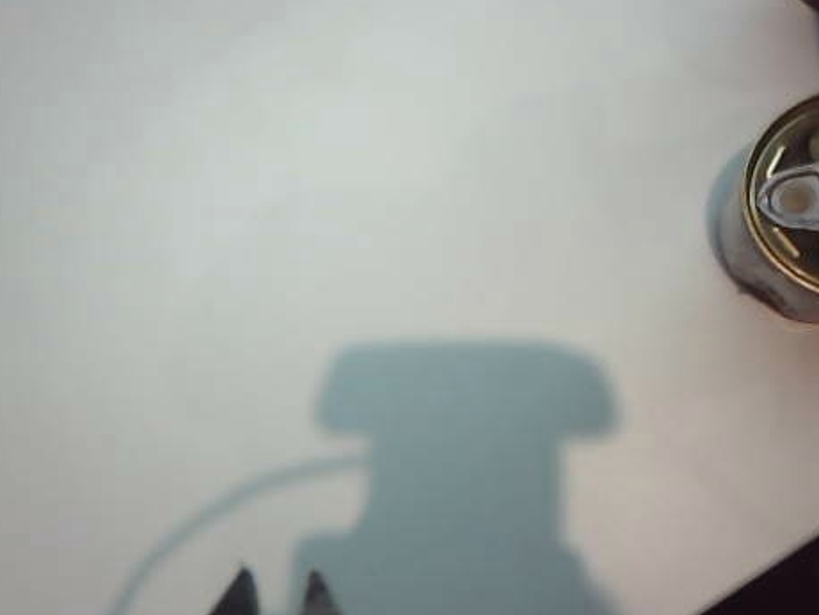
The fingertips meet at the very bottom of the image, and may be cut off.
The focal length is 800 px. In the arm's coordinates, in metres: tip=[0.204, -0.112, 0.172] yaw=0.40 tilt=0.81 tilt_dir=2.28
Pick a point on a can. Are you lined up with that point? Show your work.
Can: pixel (814, 223)
Spot straight below the gripper: (477, 539)
Gap right in the picture ~ 0.087 m
Gap up in the picture ~ 0.078 m
Picture right, in the arm's axes = (cos(yaw), sin(yaw)) = (cos(0.40), sin(0.40)) = (0.921, 0.389)
Picture up, in the arm's axes = (-sin(yaw), cos(yaw)) = (-0.389, 0.921)
Move = gap right * picture right + gap up * picture up = 0.087 * (0.921, 0.389) + 0.078 * (-0.389, 0.921) = (0.050, 0.106) m
New position = tip + move = (0.204, -0.112) + (0.050, 0.106) = (0.254, -0.006) m
Distance to move = sqrt(0.050**2 + 0.106**2) = 0.117 m
Lined up (within 0.02 m)? 0.117 >= 0.02, so no
